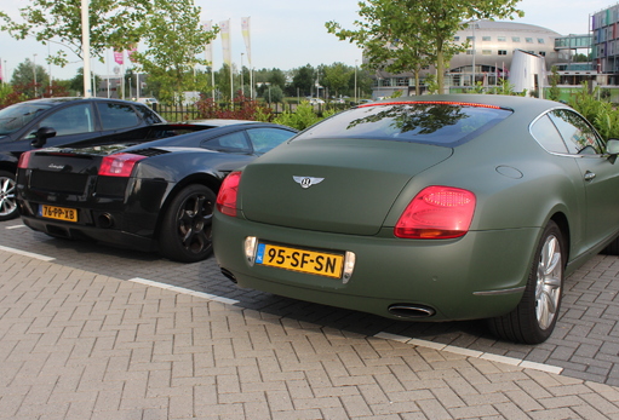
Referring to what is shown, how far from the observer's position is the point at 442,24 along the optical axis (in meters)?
12.8

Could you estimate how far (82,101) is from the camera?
8.69 meters

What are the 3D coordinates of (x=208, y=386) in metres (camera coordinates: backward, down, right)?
(-3.30, 0.89, -0.51)

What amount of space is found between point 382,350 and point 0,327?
244 cm

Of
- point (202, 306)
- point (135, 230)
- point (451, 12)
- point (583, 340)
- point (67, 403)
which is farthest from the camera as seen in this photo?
point (451, 12)

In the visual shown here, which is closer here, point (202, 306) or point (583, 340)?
point (583, 340)

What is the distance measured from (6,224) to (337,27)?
9587 millimetres

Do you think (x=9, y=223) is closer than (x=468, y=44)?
Yes

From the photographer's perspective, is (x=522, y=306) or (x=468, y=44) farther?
(x=468, y=44)

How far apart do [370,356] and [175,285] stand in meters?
2.08

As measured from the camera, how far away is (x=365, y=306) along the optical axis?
11.2 feet

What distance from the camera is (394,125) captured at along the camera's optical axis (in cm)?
412

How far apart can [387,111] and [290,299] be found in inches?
60.7

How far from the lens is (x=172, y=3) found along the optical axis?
26553 mm

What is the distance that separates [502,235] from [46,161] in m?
4.33

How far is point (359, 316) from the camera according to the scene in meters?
4.41

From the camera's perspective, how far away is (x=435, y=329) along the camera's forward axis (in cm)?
417

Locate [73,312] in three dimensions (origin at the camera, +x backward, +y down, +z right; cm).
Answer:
(-451, 71, -162)

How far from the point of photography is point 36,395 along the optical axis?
3.22 m

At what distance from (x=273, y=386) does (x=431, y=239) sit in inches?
43.1

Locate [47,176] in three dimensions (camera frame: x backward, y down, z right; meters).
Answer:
(-5.91, -0.31, -2.37)

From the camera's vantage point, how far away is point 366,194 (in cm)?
340

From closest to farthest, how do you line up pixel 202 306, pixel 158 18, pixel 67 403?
pixel 67 403 → pixel 202 306 → pixel 158 18
